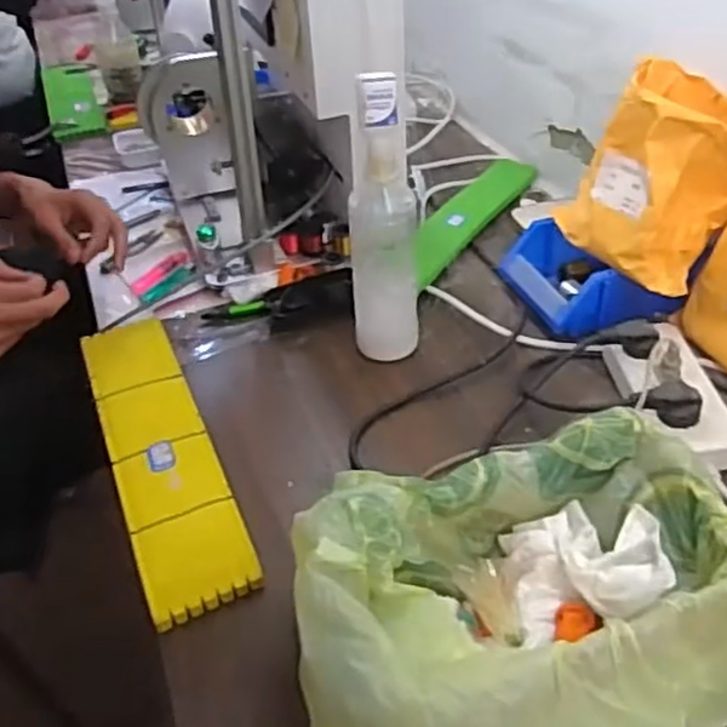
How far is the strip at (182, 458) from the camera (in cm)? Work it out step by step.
Opposite edges: (118, 326), (212, 611)
Physical size ≈ 26.2 cm
Size in pixels = √((212 − 118)² + (611 − 326)²) = 300 px
Focal length ≈ 780 px
Depth = focal length × physical size ÷ size in pixels = 780 × 26.2 ÷ 300 = 68.1 cm
